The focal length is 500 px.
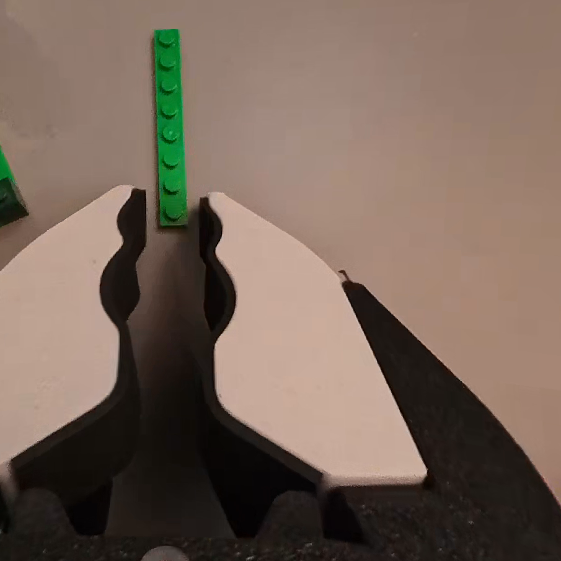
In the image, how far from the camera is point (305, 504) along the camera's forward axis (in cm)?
6.4

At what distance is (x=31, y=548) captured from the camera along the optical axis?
0.05 metres

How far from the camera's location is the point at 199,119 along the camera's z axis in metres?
0.15

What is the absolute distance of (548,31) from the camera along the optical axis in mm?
181

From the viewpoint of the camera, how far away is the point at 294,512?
0.206 ft

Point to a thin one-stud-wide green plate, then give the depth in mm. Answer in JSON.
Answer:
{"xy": [169, 126], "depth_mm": 142}

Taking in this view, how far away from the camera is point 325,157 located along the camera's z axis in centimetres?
15.7

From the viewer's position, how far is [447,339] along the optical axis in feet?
0.52
